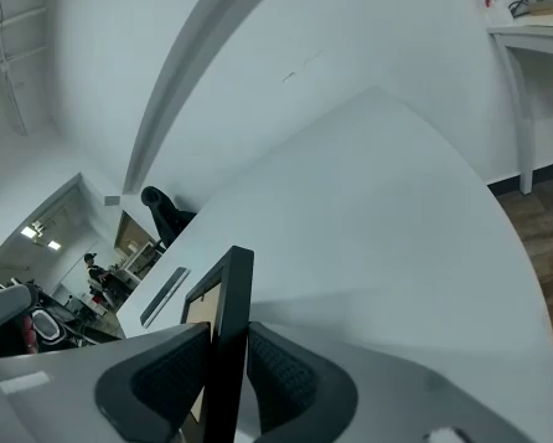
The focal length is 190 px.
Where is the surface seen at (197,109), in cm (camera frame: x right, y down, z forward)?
(-46.9, -72.8, 103.5)

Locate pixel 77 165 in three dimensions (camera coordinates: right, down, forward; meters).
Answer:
(-2.588, -0.828, 1.585)

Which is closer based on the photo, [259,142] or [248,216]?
[248,216]

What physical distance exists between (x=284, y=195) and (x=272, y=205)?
32mm

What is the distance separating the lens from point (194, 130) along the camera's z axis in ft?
3.81

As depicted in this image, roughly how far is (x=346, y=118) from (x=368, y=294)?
0.56 m

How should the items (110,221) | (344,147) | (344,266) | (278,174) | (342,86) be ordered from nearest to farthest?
(344,266) < (344,147) < (278,174) < (342,86) < (110,221)

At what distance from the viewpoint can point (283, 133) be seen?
100.4cm

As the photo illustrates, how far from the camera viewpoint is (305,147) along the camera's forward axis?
22.64 inches

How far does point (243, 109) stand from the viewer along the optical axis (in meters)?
0.97

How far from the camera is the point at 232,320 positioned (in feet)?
0.33

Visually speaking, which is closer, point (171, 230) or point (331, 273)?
point (331, 273)

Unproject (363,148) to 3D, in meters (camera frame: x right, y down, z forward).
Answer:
(0.152, -0.124, 0.312)

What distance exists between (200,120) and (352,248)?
1276mm

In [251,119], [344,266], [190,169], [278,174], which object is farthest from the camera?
[190,169]

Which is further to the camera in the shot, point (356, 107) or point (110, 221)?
point (110, 221)

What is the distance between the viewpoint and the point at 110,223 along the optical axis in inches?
130.81

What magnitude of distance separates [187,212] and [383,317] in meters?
1.91

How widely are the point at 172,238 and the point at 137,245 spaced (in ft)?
11.55

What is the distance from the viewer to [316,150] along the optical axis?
0.47 meters

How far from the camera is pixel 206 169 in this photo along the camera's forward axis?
138.8 centimetres

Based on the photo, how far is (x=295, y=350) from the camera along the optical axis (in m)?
0.08

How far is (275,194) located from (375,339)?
347mm
